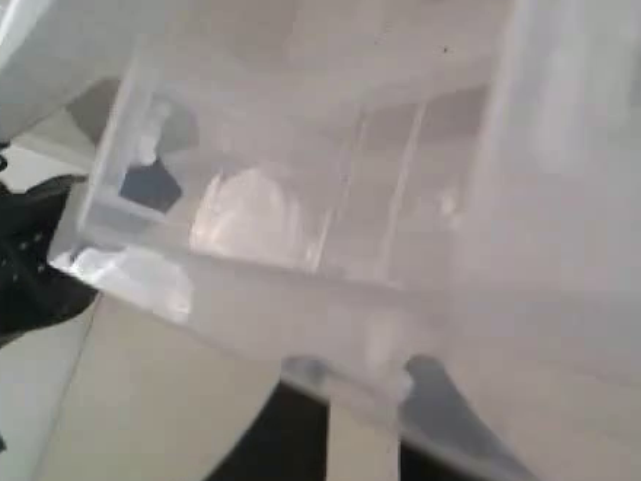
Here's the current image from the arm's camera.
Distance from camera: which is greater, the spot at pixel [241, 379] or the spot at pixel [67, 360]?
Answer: spot at pixel [67, 360]
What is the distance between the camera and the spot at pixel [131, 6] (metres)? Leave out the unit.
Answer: 0.149
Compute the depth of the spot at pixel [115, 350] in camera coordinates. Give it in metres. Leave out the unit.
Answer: 0.862
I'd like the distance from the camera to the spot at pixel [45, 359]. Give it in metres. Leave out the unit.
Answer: 1.041
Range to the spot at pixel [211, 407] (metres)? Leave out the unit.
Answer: 0.581
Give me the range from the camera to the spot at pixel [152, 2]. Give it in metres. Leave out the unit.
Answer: 0.145
